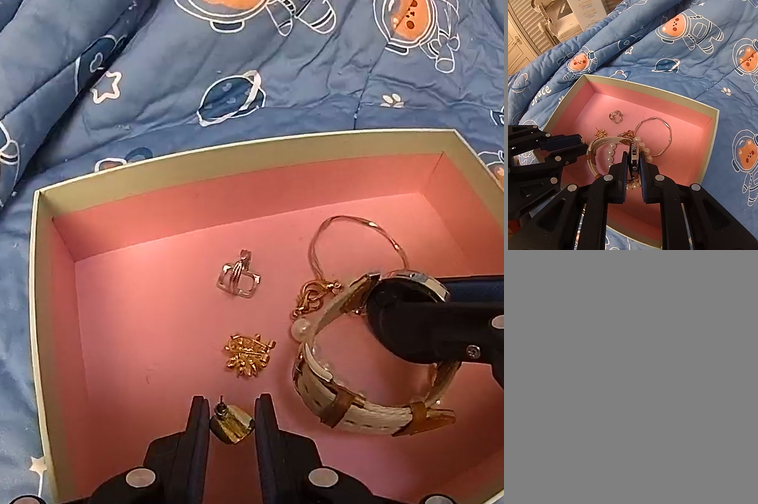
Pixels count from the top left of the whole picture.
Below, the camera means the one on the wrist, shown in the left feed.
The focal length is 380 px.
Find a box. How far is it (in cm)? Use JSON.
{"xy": [37, 264], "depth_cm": 11.1}
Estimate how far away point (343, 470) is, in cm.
13.0
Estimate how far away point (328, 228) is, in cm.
17.9
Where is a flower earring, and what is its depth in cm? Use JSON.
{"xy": [249, 354], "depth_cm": 14.5}
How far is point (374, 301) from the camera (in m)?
0.14
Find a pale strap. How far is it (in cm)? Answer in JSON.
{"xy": [365, 406], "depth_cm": 10.8}
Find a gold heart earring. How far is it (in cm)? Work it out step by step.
Position in the image: (232, 425)
Opposite edges: (219, 440), (240, 408)
Apparent span = sqrt((240 - 219)^2 + (440 - 408)^2) = 38 px
Real span: about 1.4 cm
Depth = focal length * real span / apparent span = 380 * 1.4 / 38 = 14.0 cm
